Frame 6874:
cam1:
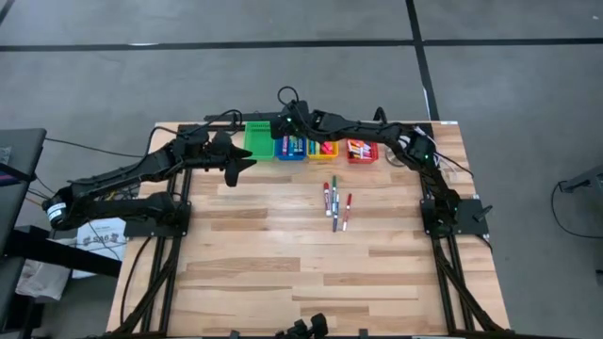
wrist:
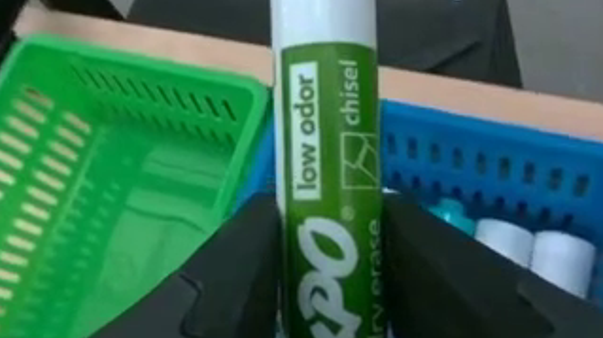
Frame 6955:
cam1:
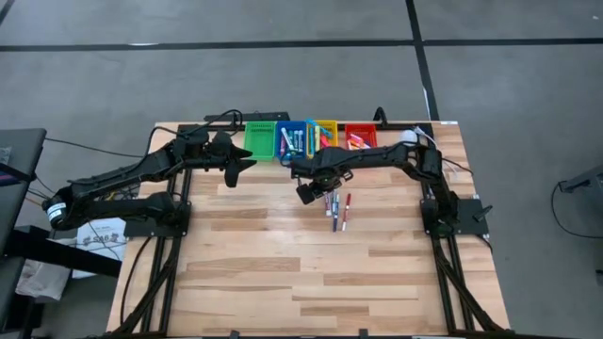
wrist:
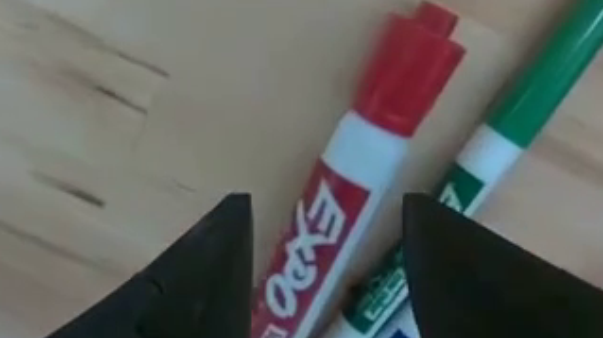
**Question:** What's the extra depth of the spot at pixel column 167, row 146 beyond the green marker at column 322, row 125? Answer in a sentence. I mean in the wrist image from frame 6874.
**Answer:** The range offset of the spot at pixel column 167, row 146 beyond the green marker at column 322, row 125 is 6.7 inches.

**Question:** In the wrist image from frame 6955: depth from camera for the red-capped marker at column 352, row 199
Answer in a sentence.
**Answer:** The distance from the camera to the red-capped marker at column 352, row 199 is 5.6 inches.

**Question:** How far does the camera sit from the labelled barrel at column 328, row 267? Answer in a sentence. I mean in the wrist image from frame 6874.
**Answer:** The z-distance from the camera to the labelled barrel at column 328, row 267 is 3.6 inches.

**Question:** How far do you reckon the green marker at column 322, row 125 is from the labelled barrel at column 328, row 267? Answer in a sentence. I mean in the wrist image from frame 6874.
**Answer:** Going straight from the green marker at column 322, row 125 to the labelled barrel at column 328, row 267 covers 0.8 inches.

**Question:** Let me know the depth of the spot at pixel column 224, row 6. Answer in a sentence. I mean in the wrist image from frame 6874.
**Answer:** From the lens, the spot at pixel column 224, row 6 is about 28.5 inches away.

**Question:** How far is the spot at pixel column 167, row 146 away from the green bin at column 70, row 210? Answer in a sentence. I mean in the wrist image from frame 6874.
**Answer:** Measured in 3D, the distance from the spot at pixel column 167, row 146 to the green bin at column 70, row 210 is 2.0 inches.

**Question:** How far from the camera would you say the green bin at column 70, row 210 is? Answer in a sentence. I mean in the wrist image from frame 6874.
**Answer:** Relative to the camera, the green bin at column 70, row 210 sits at a depth of 10.4 inches.

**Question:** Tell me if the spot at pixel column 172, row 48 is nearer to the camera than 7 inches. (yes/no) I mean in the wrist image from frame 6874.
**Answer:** No

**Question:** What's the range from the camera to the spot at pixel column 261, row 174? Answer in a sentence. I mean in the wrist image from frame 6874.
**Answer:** Seen from the camera, the spot at pixel column 261, row 174 lies at a depth of 7.5 inches.

